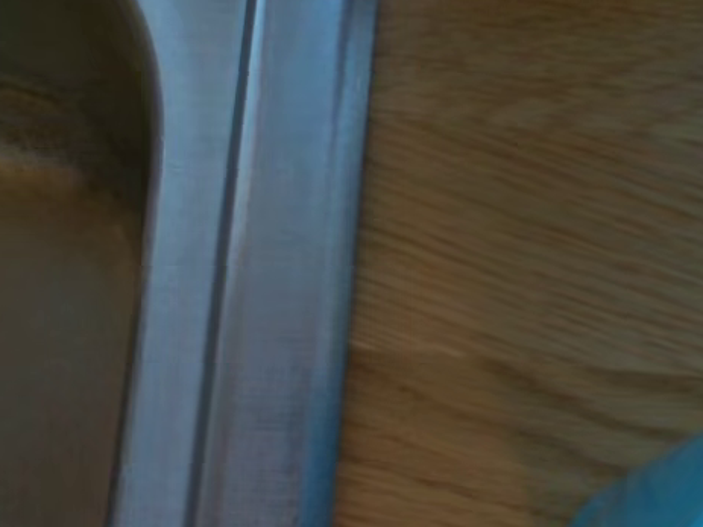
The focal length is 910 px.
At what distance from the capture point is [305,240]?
189 millimetres

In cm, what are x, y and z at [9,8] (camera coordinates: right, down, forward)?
(-10.3, -7.7, 27.6)

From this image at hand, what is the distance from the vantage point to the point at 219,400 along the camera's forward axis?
184mm

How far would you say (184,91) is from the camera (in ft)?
0.641

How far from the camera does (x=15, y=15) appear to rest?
281mm

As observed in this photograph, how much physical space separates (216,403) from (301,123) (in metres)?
0.061

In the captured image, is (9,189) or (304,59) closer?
(304,59)

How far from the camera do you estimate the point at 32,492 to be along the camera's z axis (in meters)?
0.368

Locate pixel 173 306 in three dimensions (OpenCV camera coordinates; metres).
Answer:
(-0.037, 0.009, 0.188)

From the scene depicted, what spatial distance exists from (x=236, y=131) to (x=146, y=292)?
3.9 cm

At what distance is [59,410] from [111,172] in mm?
100

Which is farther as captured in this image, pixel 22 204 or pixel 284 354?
pixel 22 204

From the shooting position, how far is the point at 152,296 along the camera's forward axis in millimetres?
189

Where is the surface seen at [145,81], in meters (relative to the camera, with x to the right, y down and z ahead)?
(-0.045, -0.040, 0.199)

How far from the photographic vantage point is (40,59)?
1.017ft

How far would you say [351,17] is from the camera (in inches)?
7.79

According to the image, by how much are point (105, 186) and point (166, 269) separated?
0.204 metres

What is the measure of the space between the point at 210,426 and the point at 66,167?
22.8 cm

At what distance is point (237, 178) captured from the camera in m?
0.191

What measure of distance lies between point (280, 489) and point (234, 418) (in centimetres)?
1.7

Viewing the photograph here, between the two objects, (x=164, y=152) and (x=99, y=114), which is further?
(x=99, y=114)
